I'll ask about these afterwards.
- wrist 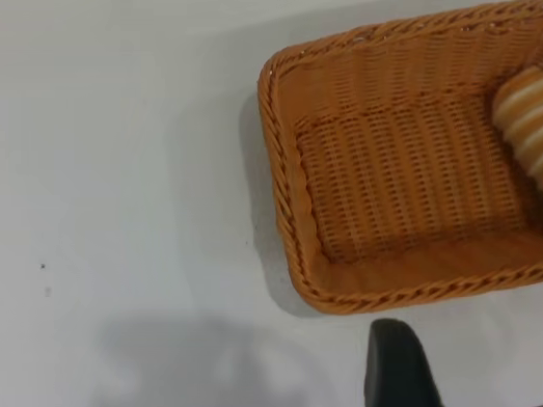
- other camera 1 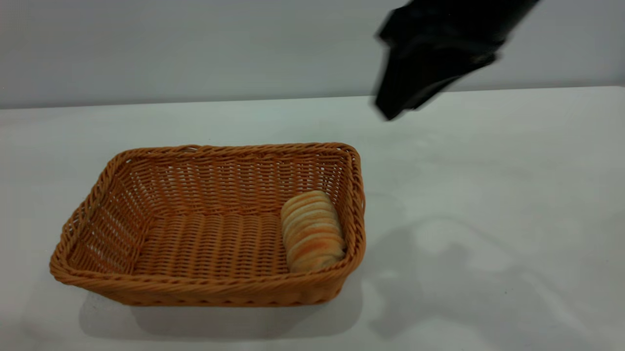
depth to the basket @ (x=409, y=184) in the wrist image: 538 mm.
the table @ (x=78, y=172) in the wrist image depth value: 530 mm.
